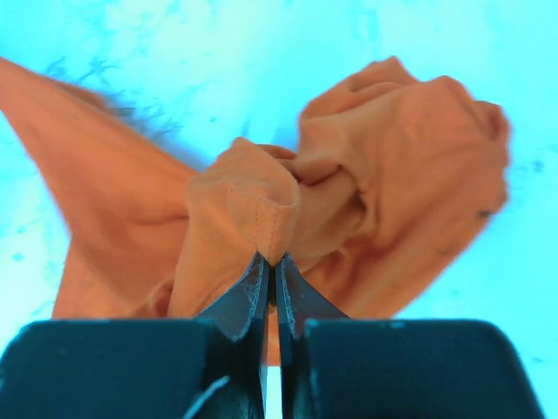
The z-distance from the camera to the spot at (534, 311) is 26.5cm.
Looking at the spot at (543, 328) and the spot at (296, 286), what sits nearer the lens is the spot at (296, 286).
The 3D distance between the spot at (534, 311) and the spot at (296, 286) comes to 26.2cm.
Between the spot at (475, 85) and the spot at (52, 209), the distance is 38.4cm.
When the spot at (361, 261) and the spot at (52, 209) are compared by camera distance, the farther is the spot at (52, 209).
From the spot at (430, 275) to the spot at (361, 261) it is 5.1cm.
